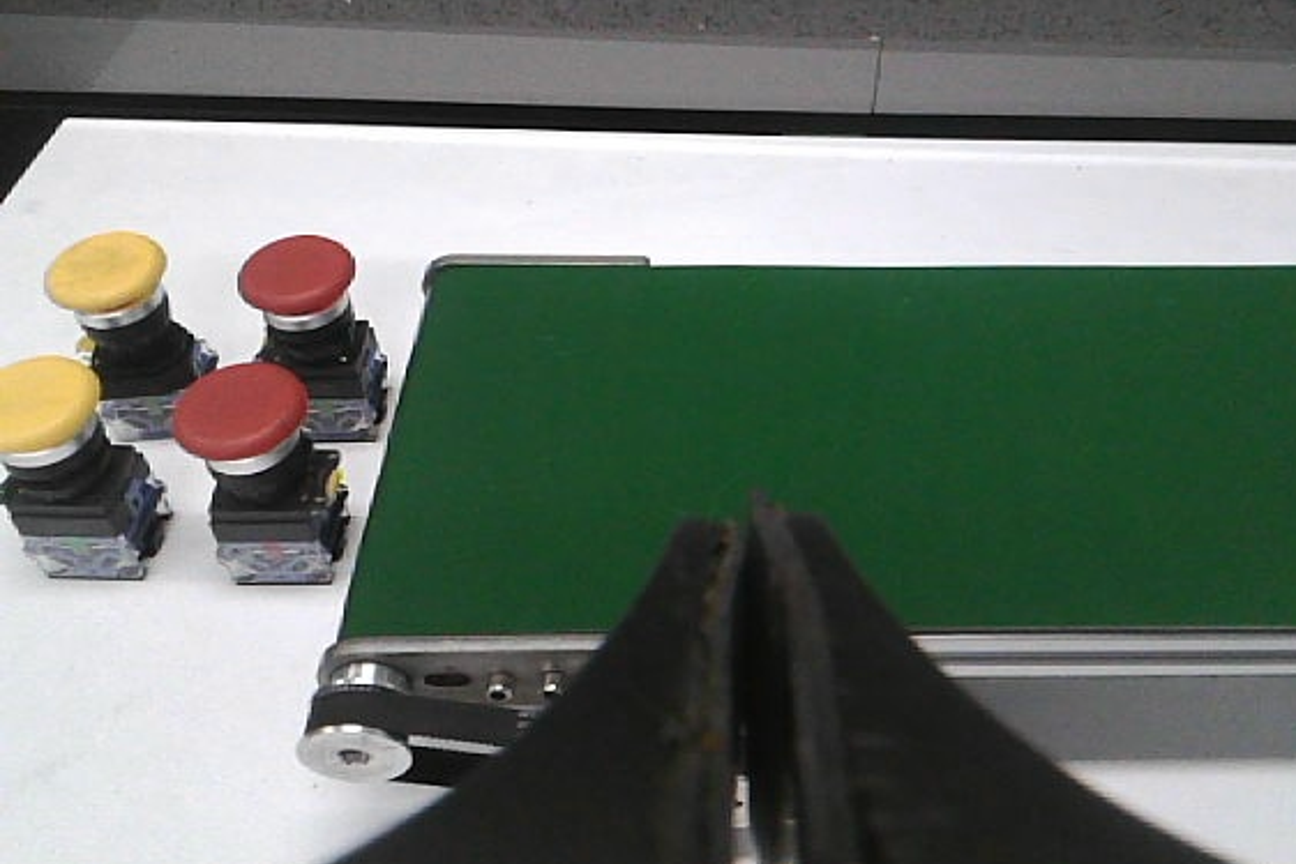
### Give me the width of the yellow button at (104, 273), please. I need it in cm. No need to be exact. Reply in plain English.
The width of the yellow button at (104, 273) is 4 centimetres.

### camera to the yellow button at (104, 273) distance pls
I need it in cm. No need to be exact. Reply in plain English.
The yellow button at (104, 273) appears at a camera distance of 38 centimetres.

